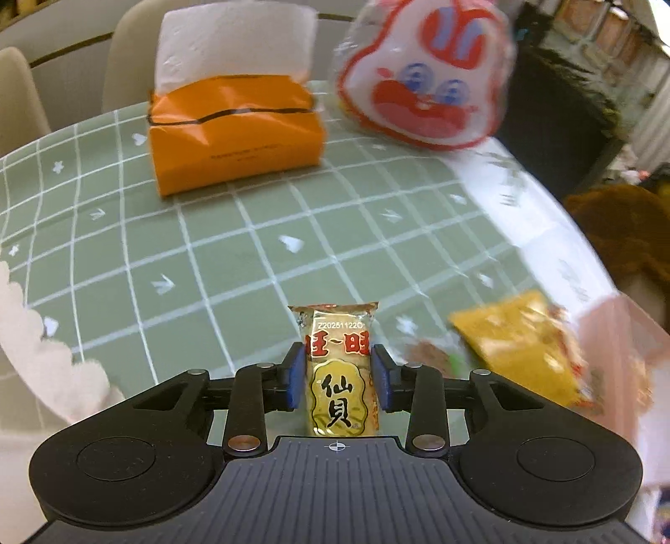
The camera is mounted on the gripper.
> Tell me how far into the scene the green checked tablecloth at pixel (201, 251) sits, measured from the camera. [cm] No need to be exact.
22 centimeters
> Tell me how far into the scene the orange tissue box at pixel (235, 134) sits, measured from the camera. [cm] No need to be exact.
22 centimeters
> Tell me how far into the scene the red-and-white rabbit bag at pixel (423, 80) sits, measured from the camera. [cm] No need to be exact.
28 centimeters
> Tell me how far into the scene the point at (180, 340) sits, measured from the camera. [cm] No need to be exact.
18 centimeters
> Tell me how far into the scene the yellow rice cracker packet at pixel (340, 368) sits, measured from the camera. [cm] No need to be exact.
14 centimeters
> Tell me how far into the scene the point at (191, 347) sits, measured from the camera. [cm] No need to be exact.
18 centimeters
